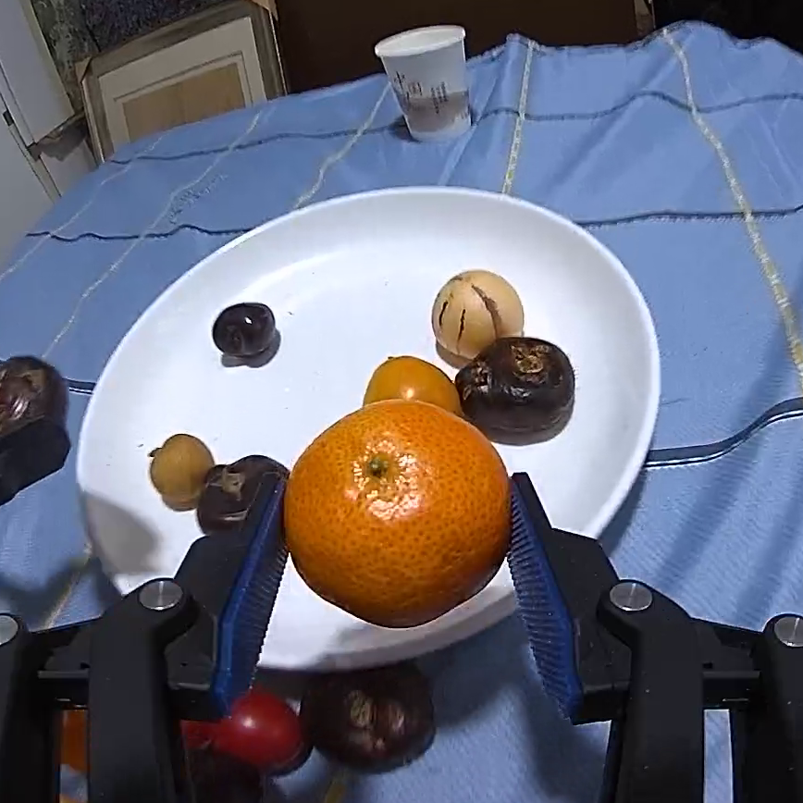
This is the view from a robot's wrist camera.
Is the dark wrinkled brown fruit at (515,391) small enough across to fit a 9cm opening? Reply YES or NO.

YES

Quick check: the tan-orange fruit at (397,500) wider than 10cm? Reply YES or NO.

NO

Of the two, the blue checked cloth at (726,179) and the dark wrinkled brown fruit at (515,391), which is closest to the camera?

the dark wrinkled brown fruit

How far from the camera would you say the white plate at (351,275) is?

31.6cm

